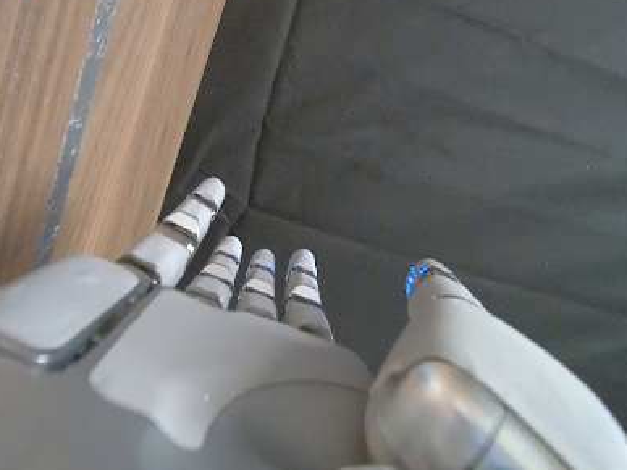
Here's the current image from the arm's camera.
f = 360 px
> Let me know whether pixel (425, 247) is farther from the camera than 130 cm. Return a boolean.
False
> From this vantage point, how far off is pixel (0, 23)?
Approximately 12.0 cm
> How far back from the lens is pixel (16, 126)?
Approximately 14.6 cm
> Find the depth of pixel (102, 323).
Approximately 6.4 cm
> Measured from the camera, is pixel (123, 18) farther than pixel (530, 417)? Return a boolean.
True
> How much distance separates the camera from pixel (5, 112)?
Approximately 13.7 cm
